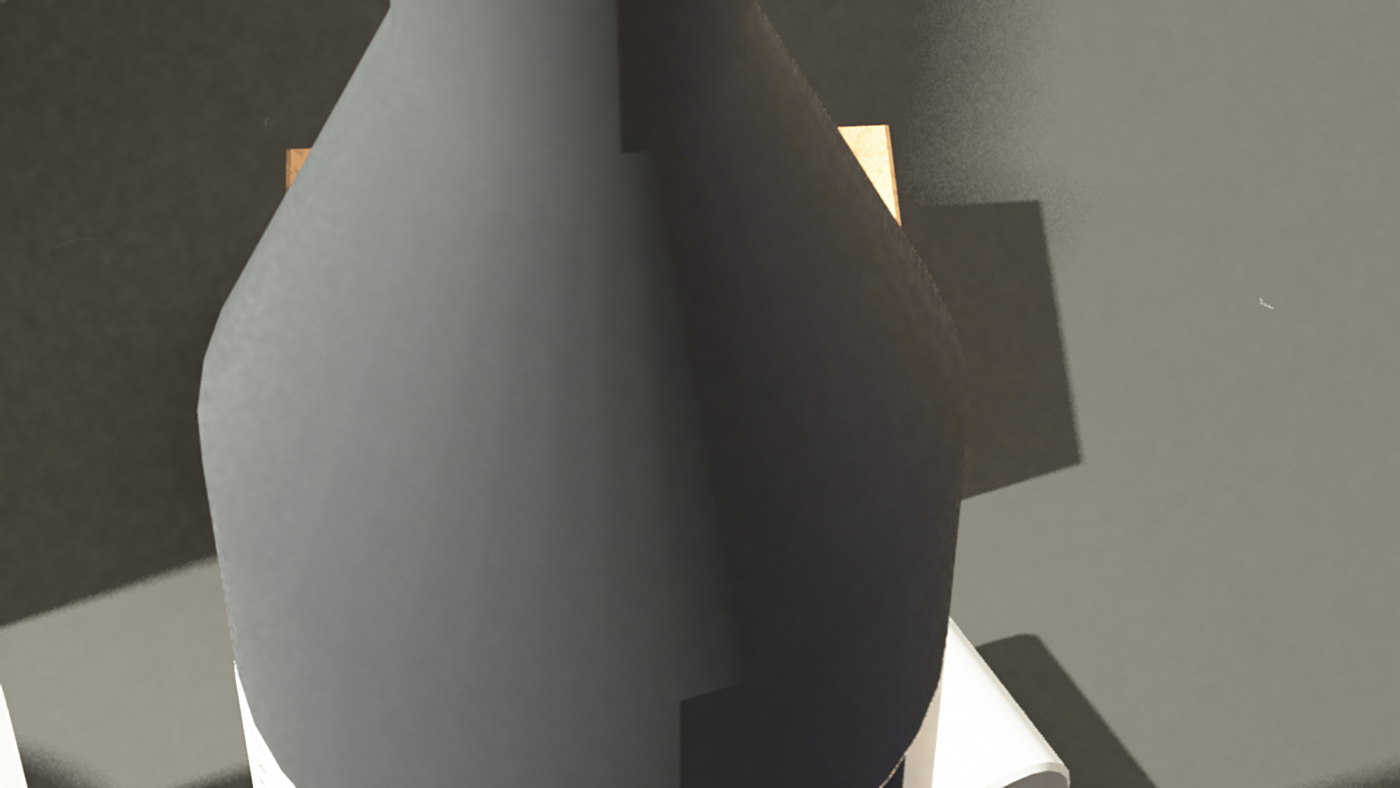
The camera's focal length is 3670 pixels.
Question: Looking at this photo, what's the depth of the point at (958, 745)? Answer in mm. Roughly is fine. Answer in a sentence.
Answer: Seen from the camera, the point at (958, 745) lies at a depth of 528 millimetres.

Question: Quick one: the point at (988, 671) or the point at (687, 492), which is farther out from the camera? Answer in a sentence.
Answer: Depth comparison of the point at (687, 492) and the point at (988, 671): the farther is the point at (988, 671).

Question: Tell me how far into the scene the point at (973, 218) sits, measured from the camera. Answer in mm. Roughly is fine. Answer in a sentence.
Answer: Looking through the camera, the point at (973, 218) is about 626 millimetres away.

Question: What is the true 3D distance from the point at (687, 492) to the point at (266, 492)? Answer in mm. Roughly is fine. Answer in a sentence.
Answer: The point at (687, 492) and the point at (266, 492) sit about 42 millimetres from each other.

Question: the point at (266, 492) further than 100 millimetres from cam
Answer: yes

